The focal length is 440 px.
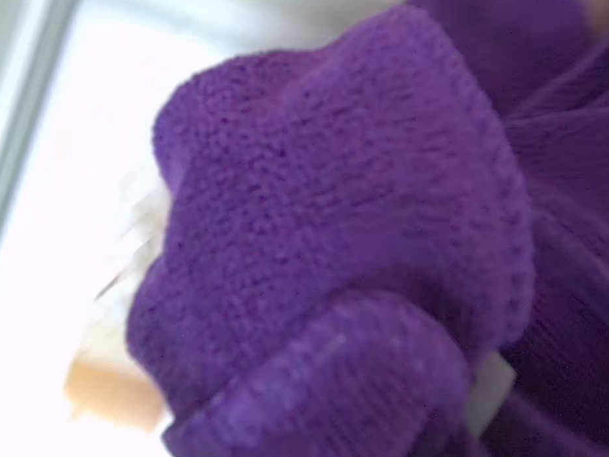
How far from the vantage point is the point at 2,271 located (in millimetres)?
125

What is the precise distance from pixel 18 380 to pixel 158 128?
100 mm

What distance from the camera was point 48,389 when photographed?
0.126 m

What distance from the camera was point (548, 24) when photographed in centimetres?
13.2

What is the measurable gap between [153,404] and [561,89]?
0.135m

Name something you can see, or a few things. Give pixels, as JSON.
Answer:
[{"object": "bunched purple cloth", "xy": [379, 222]}]

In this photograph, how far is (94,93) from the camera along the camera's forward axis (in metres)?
0.128

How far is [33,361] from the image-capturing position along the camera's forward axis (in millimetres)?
125

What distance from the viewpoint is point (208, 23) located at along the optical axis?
13.2cm

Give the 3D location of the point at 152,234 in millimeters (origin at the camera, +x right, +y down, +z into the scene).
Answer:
(-47, 2, 130)

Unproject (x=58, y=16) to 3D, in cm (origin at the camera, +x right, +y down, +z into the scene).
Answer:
(-7.7, -6.2, 12.7)

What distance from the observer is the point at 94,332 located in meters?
0.128

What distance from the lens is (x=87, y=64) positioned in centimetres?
12.8
